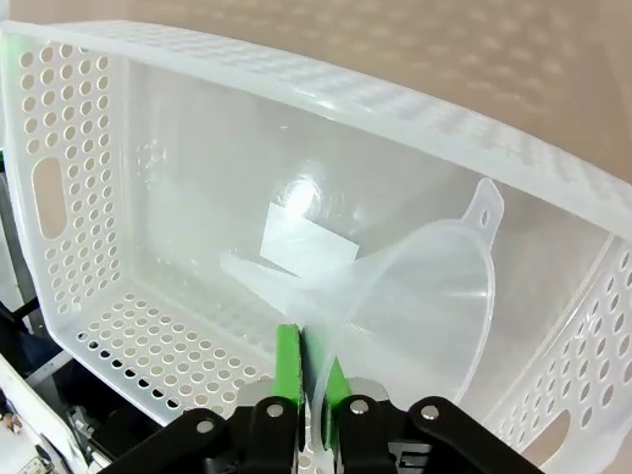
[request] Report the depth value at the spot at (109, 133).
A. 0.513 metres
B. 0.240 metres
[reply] B. 0.240 metres
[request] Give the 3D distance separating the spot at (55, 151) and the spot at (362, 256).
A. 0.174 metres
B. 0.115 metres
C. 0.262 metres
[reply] A. 0.174 metres
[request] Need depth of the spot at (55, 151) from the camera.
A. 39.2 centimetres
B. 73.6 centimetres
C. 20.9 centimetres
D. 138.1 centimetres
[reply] C. 20.9 centimetres
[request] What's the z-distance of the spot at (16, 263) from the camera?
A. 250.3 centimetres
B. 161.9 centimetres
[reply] A. 250.3 centimetres
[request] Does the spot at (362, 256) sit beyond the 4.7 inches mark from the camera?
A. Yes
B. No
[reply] A. Yes
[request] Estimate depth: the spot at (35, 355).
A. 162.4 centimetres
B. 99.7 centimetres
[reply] A. 162.4 centimetres
